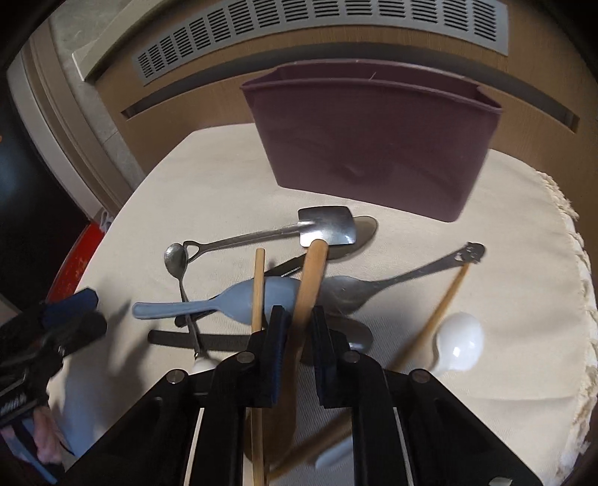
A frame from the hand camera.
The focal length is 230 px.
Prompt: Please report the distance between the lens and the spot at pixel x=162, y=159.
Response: ~0.459 m.

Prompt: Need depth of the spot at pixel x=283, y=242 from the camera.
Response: ~0.176 m.

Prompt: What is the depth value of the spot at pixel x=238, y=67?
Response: ~0.243 m.

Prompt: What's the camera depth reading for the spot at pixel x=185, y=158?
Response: ~0.296 m.

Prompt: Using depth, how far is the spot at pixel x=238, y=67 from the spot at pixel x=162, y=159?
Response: ~0.330 m.

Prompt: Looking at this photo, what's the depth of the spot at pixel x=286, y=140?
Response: ~0.164 m.

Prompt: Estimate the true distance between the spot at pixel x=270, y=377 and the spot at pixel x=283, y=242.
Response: ~0.115 m.

